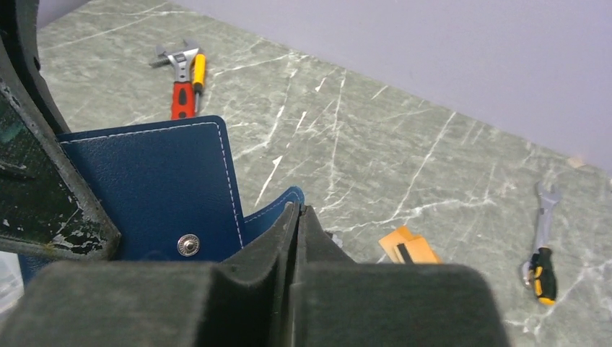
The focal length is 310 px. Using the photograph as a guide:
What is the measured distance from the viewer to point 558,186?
0.578 metres

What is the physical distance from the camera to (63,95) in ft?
1.610

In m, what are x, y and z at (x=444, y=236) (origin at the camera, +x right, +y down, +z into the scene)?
(0.201, 0.097, 0.474)

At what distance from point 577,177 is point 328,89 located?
20.27 inches

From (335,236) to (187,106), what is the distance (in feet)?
1.026

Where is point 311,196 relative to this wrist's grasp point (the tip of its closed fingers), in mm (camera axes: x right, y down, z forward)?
(5, 19, 320)

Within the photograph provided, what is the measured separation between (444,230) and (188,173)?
0.444 m

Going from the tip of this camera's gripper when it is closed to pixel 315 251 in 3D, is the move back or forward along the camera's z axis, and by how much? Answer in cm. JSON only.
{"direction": "back", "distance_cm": 6.1}

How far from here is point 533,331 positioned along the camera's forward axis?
0.415m

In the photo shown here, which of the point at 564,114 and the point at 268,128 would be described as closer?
the point at 268,128

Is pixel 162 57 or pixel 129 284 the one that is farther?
pixel 162 57

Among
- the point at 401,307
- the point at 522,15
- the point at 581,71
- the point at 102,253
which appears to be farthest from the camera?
the point at 581,71

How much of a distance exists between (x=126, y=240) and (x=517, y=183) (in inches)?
24.81

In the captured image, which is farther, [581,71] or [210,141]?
[581,71]

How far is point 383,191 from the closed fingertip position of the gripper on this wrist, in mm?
371

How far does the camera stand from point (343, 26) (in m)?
0.593

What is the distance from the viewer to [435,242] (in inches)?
18.32

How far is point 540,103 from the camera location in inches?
22.48

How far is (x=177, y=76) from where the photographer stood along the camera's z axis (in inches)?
21.49

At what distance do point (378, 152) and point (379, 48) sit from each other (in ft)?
0.694

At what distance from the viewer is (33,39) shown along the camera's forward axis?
127mm

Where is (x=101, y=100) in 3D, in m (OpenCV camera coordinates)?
(-0.339, -0.116, 0.499)

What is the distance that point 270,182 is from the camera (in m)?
0.471

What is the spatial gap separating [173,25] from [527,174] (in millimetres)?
756

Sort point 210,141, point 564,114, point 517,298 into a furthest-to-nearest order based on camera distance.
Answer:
point 564,114, point 517,298, point 210,141

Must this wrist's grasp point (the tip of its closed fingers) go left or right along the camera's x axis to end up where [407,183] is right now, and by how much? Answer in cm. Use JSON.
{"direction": "right", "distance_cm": 16.4}

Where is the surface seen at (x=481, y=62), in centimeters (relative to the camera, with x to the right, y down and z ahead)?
(30.1, -19.4, 55.2)
